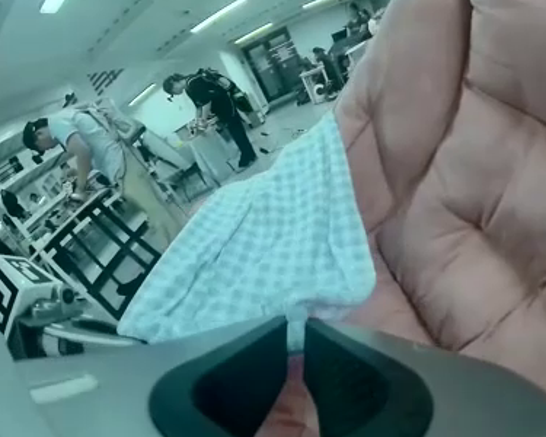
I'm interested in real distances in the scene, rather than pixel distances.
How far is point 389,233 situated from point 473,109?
0.734 ft

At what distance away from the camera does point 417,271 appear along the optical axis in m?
0.268

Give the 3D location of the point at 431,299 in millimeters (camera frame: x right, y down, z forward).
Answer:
(206, 110, 236)

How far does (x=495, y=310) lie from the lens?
0.148 meters

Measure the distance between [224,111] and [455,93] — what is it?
251.3 cm

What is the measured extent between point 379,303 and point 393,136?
0.852 ft

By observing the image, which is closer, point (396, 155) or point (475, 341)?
point (475, 341)

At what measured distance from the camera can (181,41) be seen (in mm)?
3774

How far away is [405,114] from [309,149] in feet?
0.529

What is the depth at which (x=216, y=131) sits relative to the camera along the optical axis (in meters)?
2.601

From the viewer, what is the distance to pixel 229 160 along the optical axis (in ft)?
9.249

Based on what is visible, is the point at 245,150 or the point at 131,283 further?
the point at 245,150

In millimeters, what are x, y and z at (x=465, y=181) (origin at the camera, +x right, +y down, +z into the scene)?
(237, -45, 209)

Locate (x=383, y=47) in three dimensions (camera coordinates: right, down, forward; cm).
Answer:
(16.0, -25.9, 24.9)

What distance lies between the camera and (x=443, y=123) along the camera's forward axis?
0.773ft

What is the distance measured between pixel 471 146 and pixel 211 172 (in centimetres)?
251.3

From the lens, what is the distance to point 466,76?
191 mm

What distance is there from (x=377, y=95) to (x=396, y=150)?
0.090 metres

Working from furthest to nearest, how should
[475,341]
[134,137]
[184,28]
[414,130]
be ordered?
[184,28] → [134,137] → [414,130] → [475,341]

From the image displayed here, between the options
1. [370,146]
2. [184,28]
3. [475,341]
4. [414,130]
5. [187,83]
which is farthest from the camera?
[184,28]

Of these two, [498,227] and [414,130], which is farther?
[414,130]

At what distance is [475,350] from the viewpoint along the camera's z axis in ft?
0.502

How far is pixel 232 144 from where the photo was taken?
275.2cm
